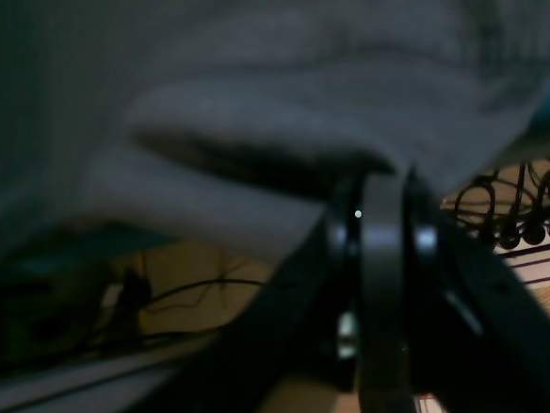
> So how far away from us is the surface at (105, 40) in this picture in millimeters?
256 millimetres.
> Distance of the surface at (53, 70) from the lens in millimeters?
287 millimetres.
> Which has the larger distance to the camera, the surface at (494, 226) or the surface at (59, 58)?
The surface at (494, 226).
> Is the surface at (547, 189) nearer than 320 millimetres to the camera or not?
Nope.
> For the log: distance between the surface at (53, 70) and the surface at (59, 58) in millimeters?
8 millimetres.
